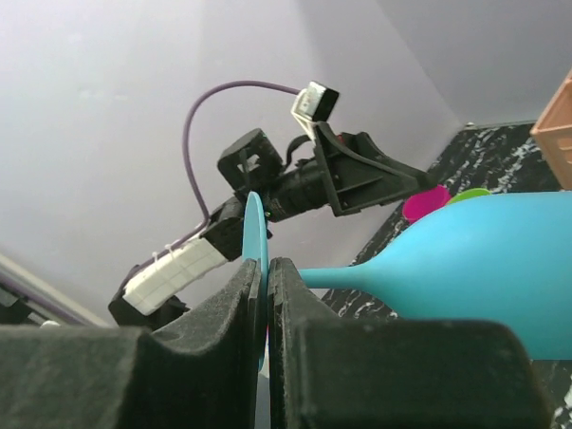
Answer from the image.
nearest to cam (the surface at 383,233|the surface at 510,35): The surface at 510,35.
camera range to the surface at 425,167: 1.044 metres.
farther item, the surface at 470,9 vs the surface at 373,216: The surface at 373,216.
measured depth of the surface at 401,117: 1.010 metres.
